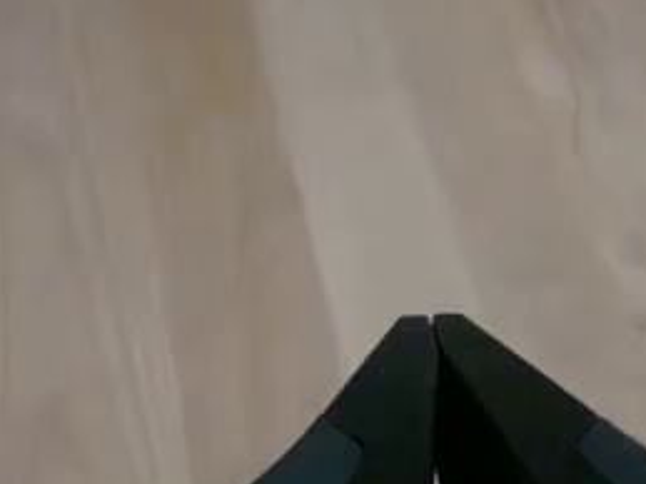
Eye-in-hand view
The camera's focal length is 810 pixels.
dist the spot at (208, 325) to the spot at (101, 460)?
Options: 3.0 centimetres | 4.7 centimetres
4.7 centimetres
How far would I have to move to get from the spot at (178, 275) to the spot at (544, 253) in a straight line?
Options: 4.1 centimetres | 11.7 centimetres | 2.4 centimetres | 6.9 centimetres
11.7 centimetres
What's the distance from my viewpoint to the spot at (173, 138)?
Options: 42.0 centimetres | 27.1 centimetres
27.1 centimetres
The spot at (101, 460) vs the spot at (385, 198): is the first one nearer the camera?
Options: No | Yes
Yes
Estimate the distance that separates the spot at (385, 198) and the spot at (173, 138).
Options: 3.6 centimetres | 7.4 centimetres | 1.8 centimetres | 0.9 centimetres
7.4 centimetres
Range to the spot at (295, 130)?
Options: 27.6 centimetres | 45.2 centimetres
27.6 centimetres
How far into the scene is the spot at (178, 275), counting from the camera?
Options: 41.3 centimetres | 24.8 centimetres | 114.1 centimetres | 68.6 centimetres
24.8 centimetres
